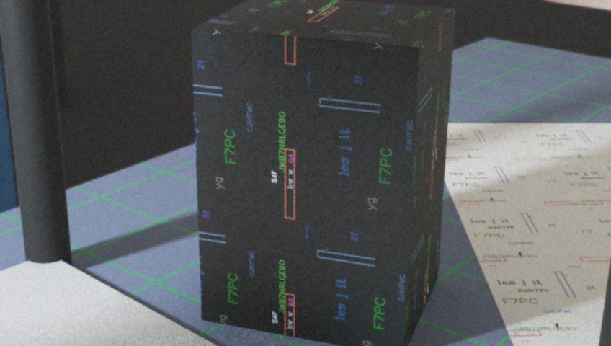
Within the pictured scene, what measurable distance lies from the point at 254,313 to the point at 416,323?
66 millimetres

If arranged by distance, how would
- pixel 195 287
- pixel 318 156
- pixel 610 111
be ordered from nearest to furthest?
pixel 318 156 < pixel 195 287 < pixel 610 111

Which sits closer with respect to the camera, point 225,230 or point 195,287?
point 225,230

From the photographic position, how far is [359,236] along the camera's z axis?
1.182 feet

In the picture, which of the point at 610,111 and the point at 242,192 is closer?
the point at 242,192

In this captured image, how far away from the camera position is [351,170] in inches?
13.85

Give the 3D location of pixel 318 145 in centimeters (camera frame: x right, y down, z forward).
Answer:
(0.5, -1.0, 35.3)

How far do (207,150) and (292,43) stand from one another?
0.183ft

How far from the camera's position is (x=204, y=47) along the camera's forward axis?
1.160 feet

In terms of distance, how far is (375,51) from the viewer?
33.3 centimetres

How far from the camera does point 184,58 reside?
3.921 meters

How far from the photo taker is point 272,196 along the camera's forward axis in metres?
0.366

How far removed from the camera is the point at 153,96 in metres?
3.419

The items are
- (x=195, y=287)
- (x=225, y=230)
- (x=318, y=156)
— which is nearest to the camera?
(x=318, y=156)

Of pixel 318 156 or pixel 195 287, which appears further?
pixel 195 287

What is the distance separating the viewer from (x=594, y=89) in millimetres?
715

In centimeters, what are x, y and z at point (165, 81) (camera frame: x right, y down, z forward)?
(-52.0, -33.8, 359.8)

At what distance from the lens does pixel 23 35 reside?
0.390 meters

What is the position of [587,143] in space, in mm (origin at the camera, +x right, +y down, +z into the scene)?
(176, -19, 603)

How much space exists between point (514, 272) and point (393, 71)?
148mm

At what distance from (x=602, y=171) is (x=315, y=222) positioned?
257 millimetres

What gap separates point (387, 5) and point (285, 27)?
5.7 centimetres

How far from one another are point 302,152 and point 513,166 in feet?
0.795
